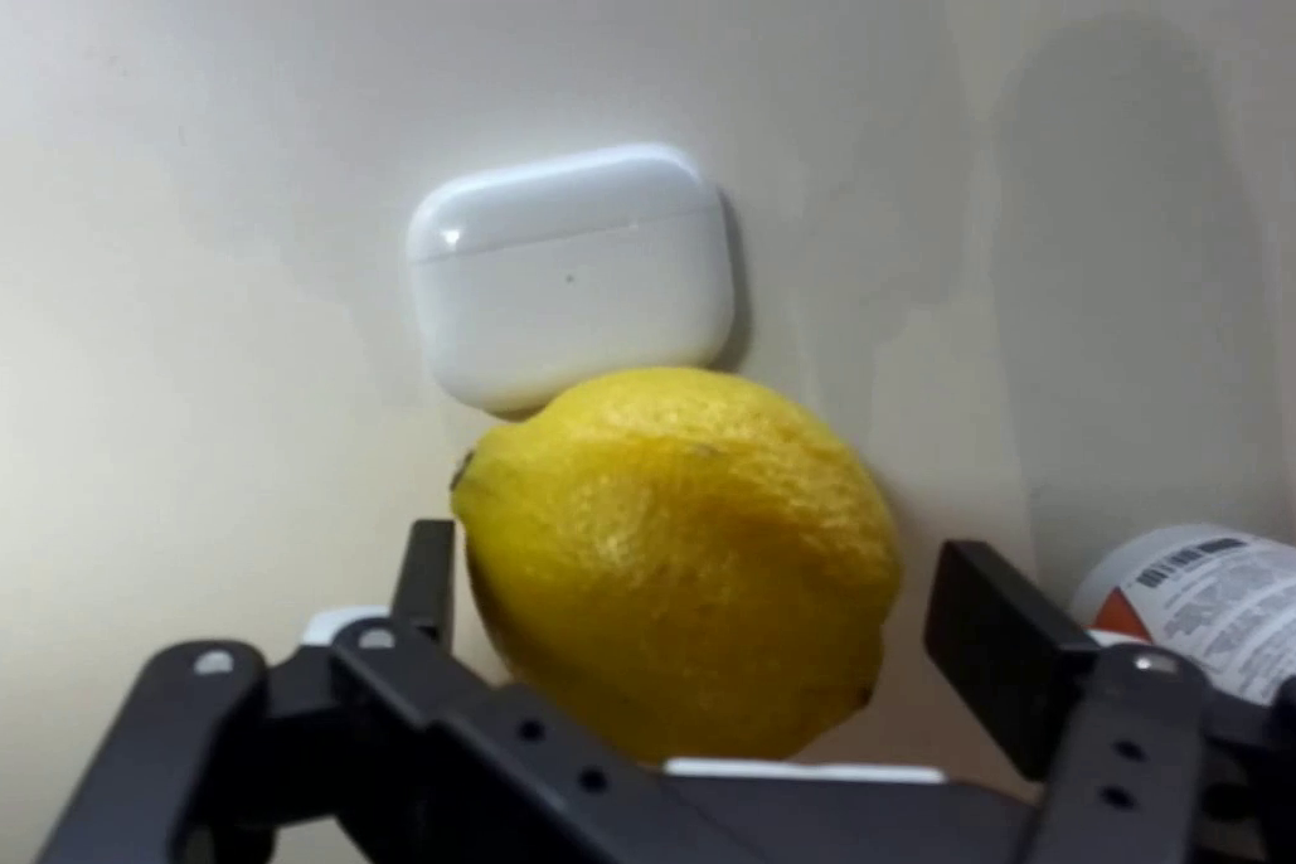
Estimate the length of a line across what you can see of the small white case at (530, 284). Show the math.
True span ≈ 5.9 cm
Endpoints: (417, 307), (727, 245)
Span in the image = √((727 - 417)² + (307 - 245)²) = 316 px
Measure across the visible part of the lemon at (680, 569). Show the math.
True span ≈ 6.7 cm
Endpoints: (483, 619), (890, 516)
Span in the image = √((890 - 483)² + (619 - 516)²) = 420 px
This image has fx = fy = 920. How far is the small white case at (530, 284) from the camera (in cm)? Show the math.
Depth = focal length × true span / span in the image = 920 × 5.9 / 316 = 17.2 cm
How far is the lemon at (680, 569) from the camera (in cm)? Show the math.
Depth = focal length × true span / span in the image = 920 × 6.7 / 420 = 14.7 cm
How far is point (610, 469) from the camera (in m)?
0.141
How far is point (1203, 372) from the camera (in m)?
0.184
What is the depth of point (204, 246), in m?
0.187
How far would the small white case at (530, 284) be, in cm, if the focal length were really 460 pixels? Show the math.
Depth = focal length × true span / span in the image = 460 × 5.9 / 316 = 8.6 cm
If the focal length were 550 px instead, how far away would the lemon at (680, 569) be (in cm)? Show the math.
Depth = focal length × true span / span in the image = 550 × 6.7 / 420 = 8.8 cm
